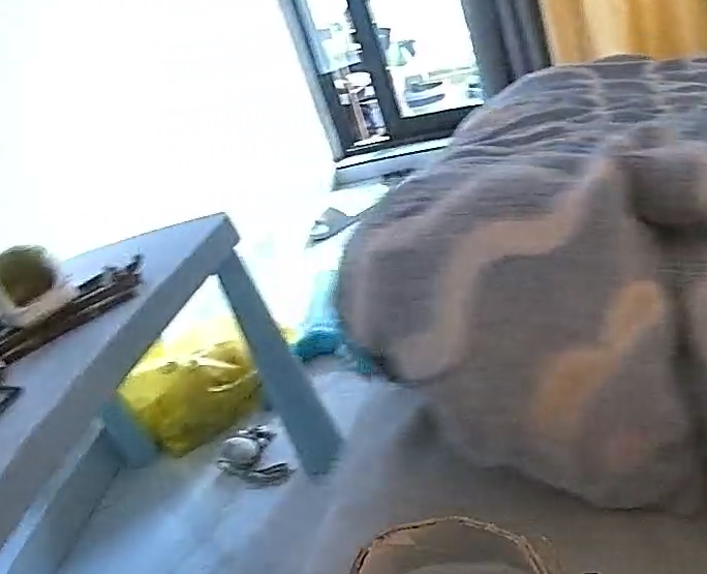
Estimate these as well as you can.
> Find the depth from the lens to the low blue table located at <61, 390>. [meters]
Approximately 0.59m
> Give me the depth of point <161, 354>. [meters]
Approximately 1.25m
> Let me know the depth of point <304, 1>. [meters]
Approximately 2.20m
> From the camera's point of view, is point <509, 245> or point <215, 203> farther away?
Point <215, 203>
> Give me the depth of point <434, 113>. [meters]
Approximately 2.36m
